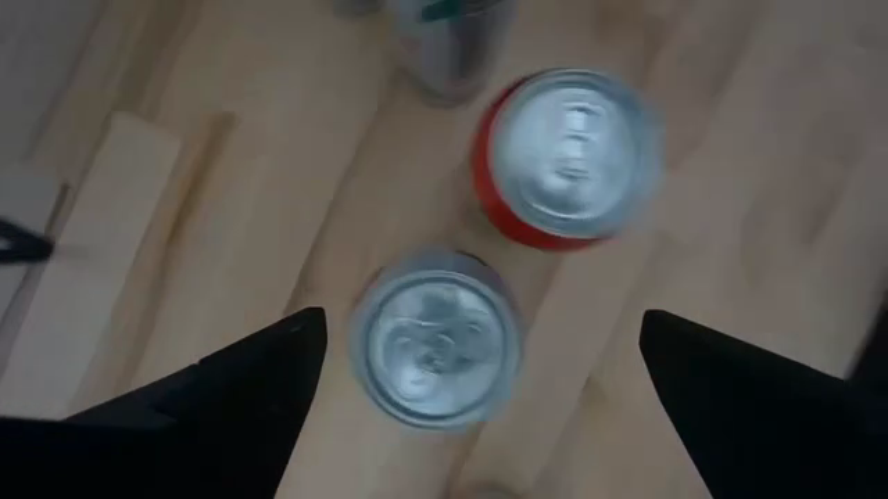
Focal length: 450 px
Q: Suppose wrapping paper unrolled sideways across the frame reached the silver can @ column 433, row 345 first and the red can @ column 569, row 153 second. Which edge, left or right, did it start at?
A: left
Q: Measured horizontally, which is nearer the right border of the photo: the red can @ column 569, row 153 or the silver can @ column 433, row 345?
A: the red can
